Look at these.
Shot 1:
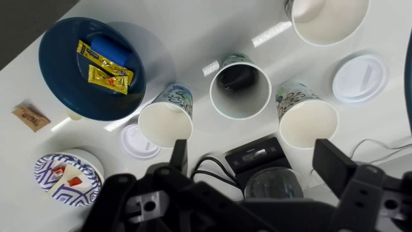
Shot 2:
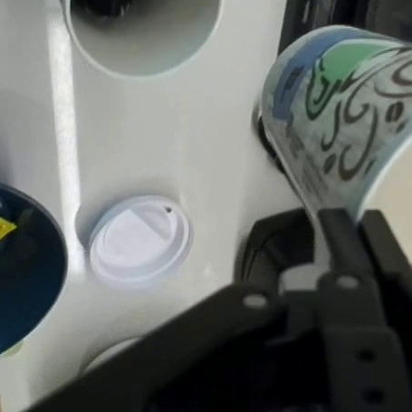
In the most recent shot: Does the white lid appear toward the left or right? Left
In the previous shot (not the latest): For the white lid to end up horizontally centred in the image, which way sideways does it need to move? Left
